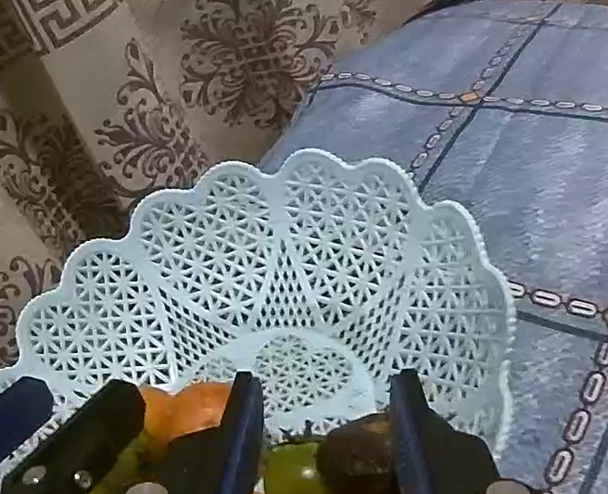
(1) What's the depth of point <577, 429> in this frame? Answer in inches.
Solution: 6.8 in
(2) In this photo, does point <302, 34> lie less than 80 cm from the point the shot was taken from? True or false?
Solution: true
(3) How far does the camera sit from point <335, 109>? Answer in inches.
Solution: 14.2 in
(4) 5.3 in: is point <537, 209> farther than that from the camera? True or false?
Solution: true
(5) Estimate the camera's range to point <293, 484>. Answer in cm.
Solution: 16.3 cm
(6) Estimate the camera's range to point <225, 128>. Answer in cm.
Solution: 43.8 cm
